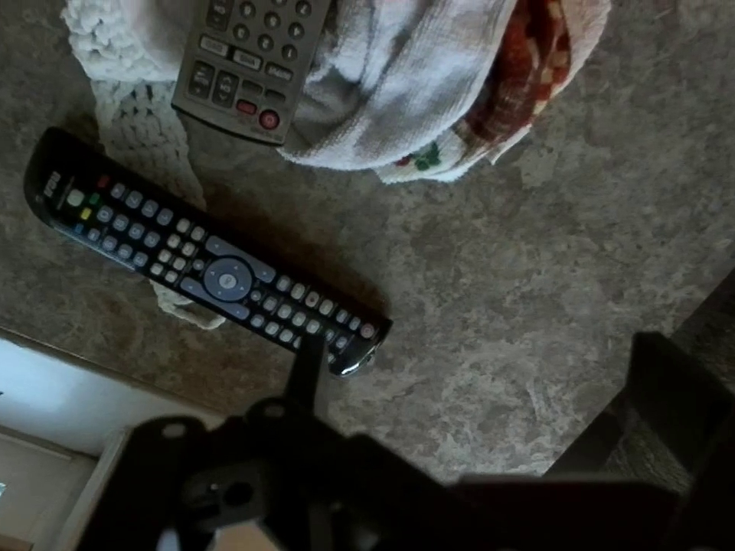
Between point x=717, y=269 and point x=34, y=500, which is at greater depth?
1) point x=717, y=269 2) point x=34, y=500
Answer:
2) point x=34, y=500
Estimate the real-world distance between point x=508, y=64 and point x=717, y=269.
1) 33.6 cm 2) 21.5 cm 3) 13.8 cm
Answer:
2) 21.5 cm
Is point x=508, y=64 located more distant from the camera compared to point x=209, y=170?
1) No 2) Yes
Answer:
1) No
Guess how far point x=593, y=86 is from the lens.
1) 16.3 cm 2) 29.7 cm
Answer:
2) 29.7 cm
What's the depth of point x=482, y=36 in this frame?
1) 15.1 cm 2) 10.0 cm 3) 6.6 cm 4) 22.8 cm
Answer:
4) 22.8 cm
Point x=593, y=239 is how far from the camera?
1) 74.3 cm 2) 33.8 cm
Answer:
2) 33.8 cm
